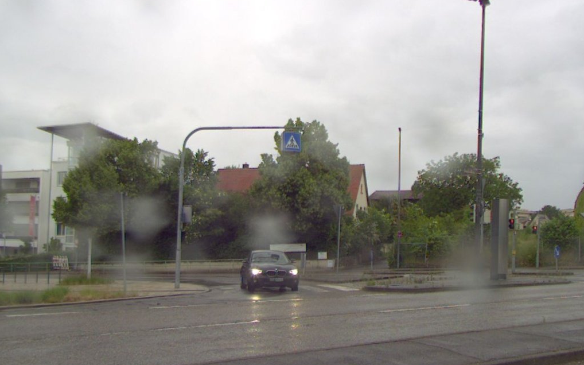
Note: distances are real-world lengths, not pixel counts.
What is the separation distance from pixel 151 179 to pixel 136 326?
131 ft

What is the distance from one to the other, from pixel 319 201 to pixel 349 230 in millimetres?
5585

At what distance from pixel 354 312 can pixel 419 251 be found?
33607 mm

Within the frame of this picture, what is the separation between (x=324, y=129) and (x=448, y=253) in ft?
43.1

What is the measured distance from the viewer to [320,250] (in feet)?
147

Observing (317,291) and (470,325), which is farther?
(317,291)

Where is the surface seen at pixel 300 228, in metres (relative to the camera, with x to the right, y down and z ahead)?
(0.60, 3.52, 45.00)

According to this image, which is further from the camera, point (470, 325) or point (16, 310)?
point (16, 310)

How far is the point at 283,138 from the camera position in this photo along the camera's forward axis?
78.1 ft

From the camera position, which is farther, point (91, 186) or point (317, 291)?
point (91, 186)

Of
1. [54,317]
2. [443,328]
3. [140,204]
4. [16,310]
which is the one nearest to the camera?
[443,328]

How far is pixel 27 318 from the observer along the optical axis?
973 cm

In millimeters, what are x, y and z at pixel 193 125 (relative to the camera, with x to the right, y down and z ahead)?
(-4139, -2238, 23405)

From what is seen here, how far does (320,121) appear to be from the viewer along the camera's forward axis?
44.7 m

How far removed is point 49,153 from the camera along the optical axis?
223 feet

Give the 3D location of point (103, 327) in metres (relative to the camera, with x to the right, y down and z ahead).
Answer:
(-3.04, 2.23, 8.75)

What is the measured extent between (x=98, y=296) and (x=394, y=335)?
30.0 ft

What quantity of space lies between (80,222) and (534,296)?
2011 centimetres

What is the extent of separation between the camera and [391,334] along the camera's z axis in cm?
746

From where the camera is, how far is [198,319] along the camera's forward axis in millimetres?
9731

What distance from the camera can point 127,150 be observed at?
47681 mm

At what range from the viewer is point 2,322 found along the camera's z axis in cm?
922

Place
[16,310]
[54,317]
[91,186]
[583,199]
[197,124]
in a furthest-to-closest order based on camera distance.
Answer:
[583,199]
[91,186]
[197,124]
[16,310]
[54,317]
